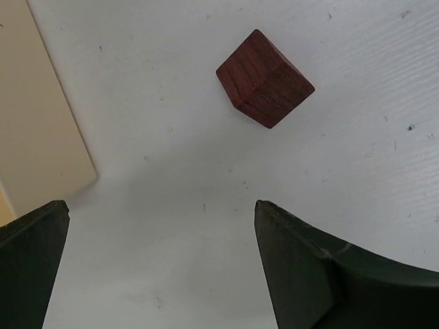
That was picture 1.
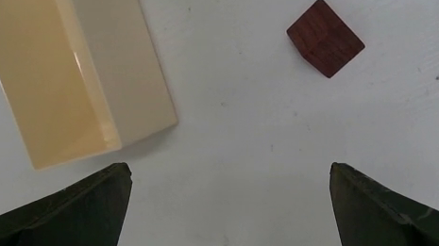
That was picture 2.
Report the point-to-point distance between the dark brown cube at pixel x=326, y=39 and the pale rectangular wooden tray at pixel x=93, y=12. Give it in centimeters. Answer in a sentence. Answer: A string stretched from the dark brown cube at pixel x=326, y=39 to the pale rectangular wooden tray at pixel x=93, y=12 would measure 13.5 cm.
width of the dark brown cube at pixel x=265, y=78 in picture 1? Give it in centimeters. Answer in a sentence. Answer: A grasp on the dark brown cube at pixel x=265, y=78 in picture 1 requires a jaw opening of about 4.0 cm.
